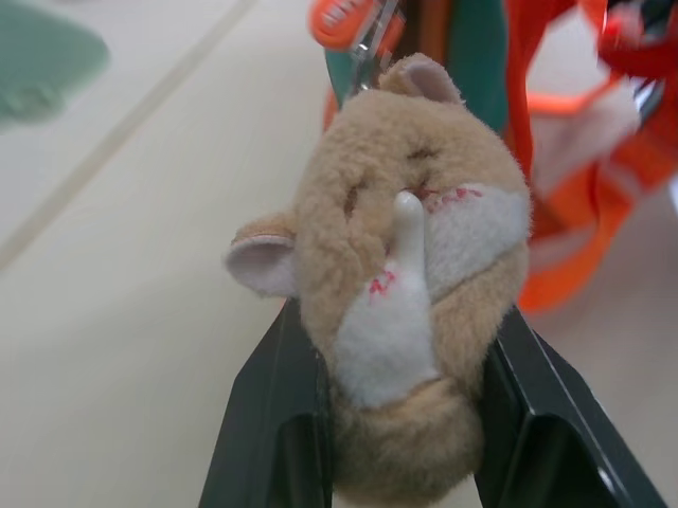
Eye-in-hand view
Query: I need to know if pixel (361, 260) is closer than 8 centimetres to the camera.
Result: Yep
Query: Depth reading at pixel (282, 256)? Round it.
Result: 7 centimetres
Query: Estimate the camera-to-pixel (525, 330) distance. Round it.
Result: 7 centimetres
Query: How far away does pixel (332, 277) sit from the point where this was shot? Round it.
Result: 7 centimetres
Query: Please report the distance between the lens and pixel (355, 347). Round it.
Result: 6 centimetres
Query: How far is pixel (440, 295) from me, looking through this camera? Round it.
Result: 7 centimetres
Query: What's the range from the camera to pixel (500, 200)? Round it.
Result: 7 centimetres
